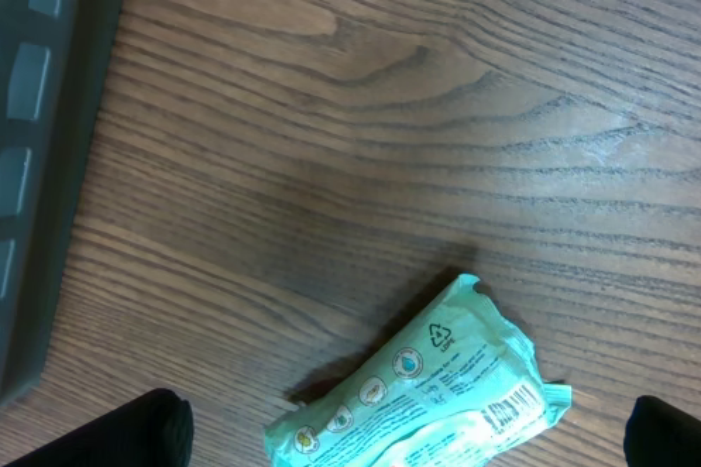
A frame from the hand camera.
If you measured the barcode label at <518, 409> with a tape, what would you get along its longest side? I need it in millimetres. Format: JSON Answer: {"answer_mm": 24}
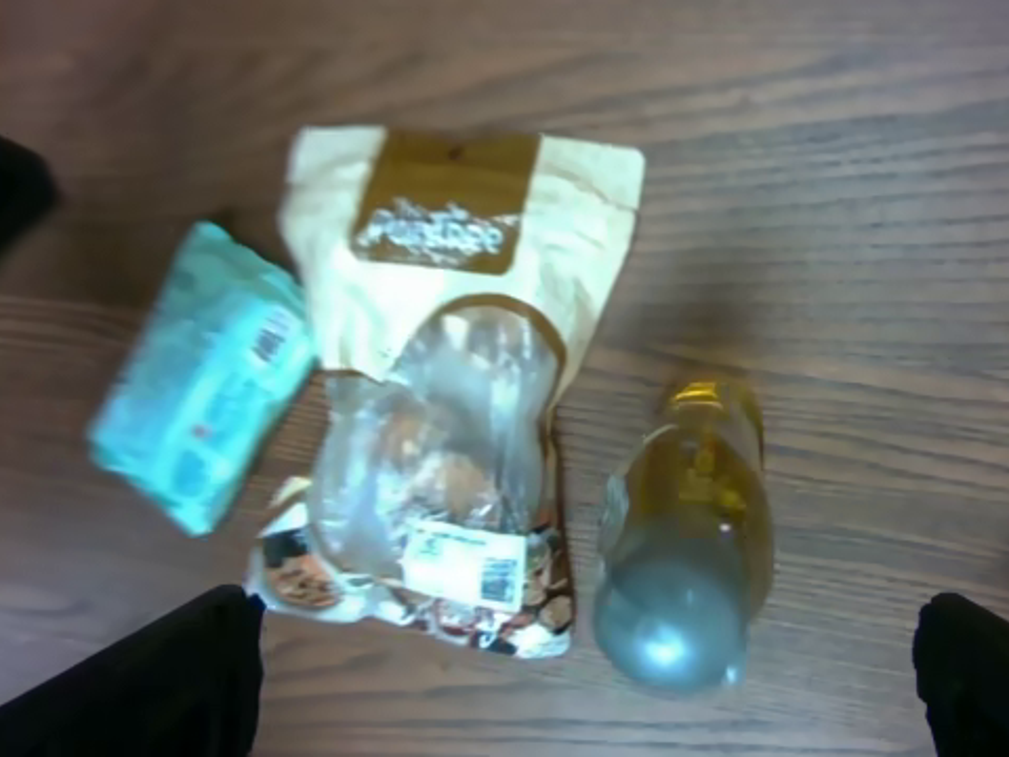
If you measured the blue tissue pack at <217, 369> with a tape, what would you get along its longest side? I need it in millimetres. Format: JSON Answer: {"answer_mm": 126}
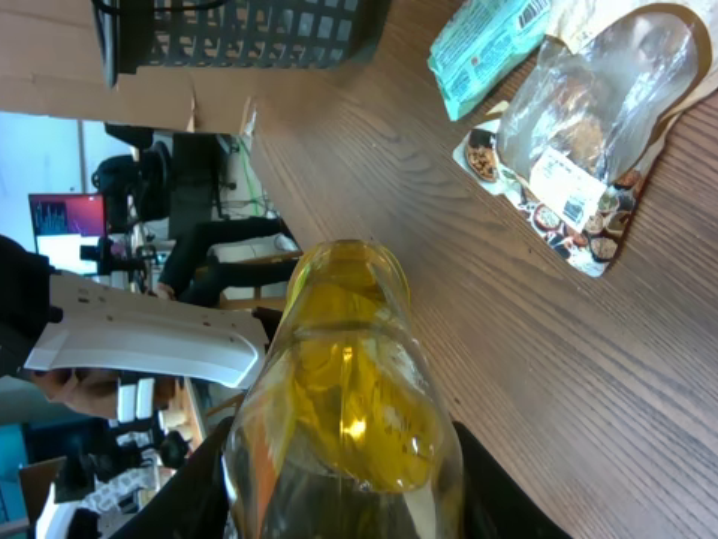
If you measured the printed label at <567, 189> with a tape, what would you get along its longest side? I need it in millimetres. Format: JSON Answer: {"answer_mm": 52}
